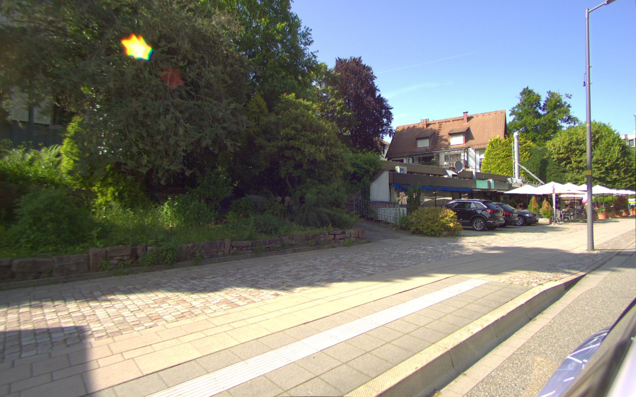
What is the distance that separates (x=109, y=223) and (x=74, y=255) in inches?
52.7

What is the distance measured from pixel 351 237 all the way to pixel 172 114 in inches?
240

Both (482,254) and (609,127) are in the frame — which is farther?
(609,127)

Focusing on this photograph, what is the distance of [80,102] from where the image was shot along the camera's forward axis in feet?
23.9

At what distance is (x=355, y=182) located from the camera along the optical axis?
1815cm

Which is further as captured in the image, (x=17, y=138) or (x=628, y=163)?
(x=628, y=163)

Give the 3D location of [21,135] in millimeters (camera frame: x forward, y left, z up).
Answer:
(11214, 9981, 1945)

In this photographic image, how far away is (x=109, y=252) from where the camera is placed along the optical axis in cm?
614

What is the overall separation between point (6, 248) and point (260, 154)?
607 centimetres

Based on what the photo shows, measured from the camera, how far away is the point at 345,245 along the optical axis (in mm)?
9939

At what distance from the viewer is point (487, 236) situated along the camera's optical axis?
41.7 ft

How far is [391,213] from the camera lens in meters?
15.4

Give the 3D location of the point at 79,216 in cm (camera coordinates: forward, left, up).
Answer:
(768, 547, -50)

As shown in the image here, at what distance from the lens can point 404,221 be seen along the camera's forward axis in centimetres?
1403

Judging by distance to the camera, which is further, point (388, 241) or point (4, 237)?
point (388, 241)

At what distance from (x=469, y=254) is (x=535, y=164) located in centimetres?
3882

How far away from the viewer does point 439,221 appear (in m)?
12.8

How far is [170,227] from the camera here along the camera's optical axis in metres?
7.66

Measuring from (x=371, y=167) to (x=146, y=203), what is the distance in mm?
11301

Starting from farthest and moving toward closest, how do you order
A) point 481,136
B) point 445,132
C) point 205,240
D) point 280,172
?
point 445,132
point 481,136
point 280,172
point 205,240

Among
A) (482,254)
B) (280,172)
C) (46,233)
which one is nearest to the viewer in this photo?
(46,233)

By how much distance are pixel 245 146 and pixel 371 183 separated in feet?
27.4

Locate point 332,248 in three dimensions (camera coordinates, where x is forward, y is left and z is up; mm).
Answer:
(9361, -519, -1488)
